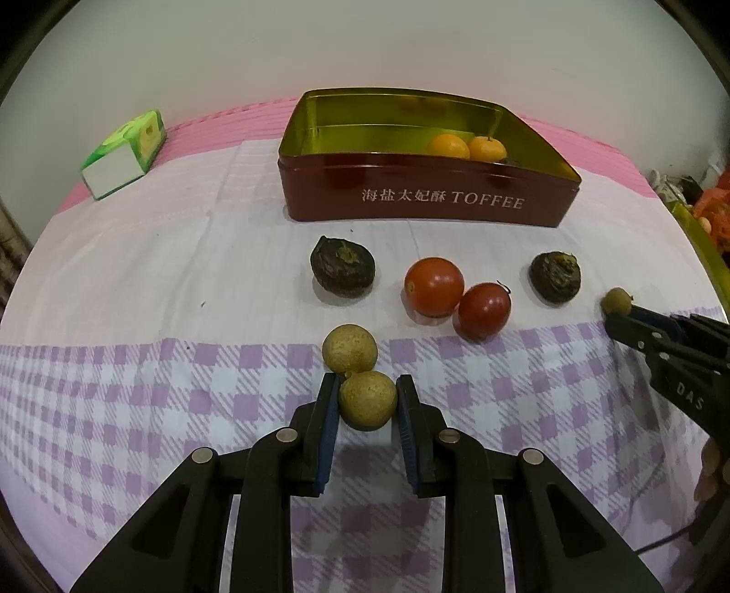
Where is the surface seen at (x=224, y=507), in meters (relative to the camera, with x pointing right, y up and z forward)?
(-0.041, -0.057, 0.057)

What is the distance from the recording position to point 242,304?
0.481 feet

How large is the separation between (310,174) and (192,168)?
0.189 m

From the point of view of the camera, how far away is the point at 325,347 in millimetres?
119

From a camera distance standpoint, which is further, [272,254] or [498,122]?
[498,122]

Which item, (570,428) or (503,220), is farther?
(503,220)

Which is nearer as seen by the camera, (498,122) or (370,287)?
(370,287)

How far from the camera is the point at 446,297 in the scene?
0.131 meters

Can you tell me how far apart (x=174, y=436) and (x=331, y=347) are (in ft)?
0.296

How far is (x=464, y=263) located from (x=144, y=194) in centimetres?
32.0

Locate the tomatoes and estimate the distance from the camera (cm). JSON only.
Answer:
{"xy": [435, 287], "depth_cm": 13.0}

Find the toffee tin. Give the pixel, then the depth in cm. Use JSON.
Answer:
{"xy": [423, 201], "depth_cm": 17.5}

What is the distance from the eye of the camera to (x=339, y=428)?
0.379 feet

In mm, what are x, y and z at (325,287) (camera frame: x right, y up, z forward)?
(-21, 11, 141)

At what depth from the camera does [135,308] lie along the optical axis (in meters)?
0.142

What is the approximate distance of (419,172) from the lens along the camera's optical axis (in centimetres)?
15.6

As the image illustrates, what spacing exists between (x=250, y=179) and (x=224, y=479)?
0.231 metres

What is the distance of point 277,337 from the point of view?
0.137m

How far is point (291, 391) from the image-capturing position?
122 mm
